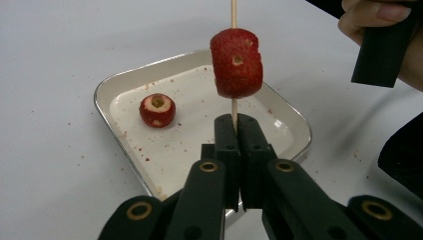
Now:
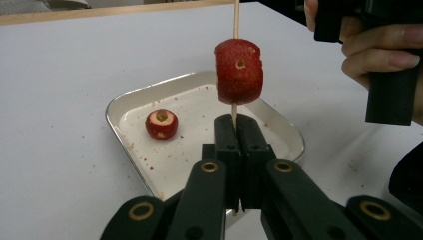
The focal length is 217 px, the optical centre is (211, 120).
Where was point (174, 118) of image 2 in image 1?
[171, 104]
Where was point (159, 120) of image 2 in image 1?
[154, 106]
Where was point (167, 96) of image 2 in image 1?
[162, 78]
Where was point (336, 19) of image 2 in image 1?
out of view
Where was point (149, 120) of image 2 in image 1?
[143, 106]
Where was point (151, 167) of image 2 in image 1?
[146, 158]
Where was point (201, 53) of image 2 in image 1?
[198, 29]
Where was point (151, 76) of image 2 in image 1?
[144, 54]
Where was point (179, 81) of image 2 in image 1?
[175, 61]
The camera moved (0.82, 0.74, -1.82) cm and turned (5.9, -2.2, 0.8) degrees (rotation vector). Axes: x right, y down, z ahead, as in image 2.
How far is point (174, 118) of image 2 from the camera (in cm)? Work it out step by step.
In image 1: (171, 104)
Lens distortion: small
Corrected for the turn = (171, 104) rotated by (-5.9, 2.2, -0.8) degrees = (180, 127)
Disparity in y = 127 - 118 = 9 px, too small to triangulate
Estimated depth ~ 20.0 cm
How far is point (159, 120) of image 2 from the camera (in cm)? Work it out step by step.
In image 1: (154, 106)
Lens distortion: small
Corrected for the turn = (154, 106) rotated by (-5.9, 2.2, -0.8) degrees = (163, 129)
Disparity in y = 129 - 120 = 9 px, too small to triangulate
Estimated depth ~ 19.6 cm
